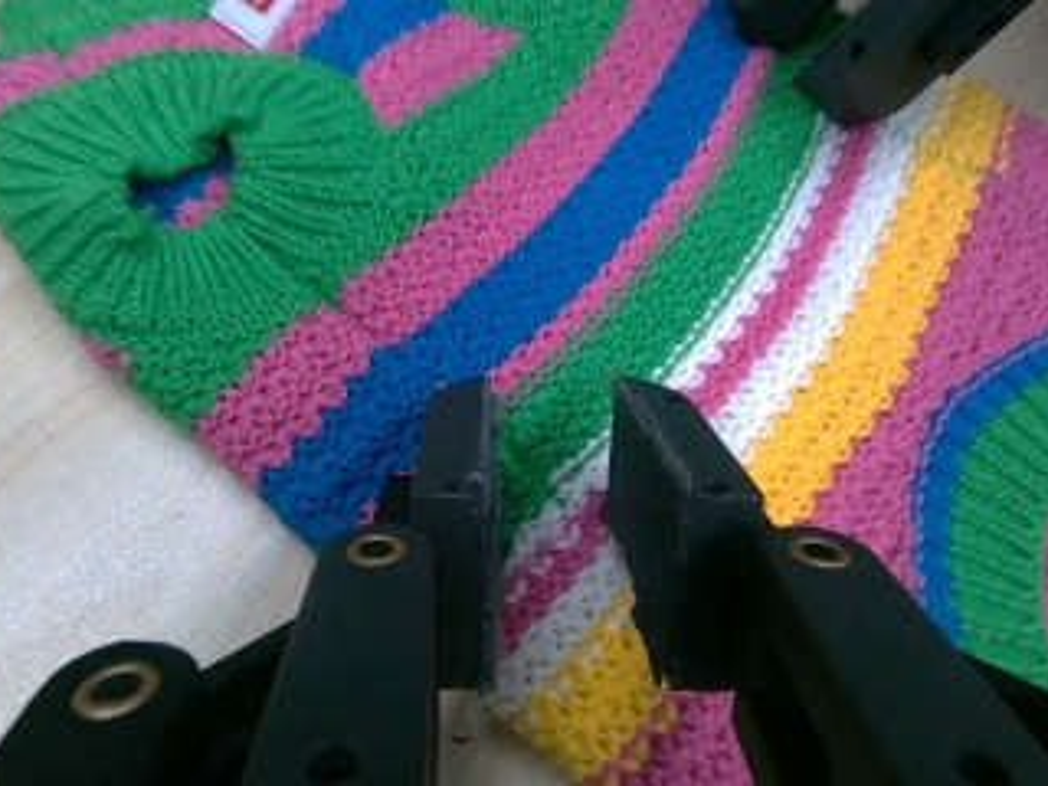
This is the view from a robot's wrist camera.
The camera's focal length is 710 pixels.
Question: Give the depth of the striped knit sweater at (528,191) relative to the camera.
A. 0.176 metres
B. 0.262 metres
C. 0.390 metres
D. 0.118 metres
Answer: D. 0.118 metres

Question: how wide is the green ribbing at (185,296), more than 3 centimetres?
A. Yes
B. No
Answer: A. Yes

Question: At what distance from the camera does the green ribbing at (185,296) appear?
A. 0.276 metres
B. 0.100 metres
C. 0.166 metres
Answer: B. 0.100 metres

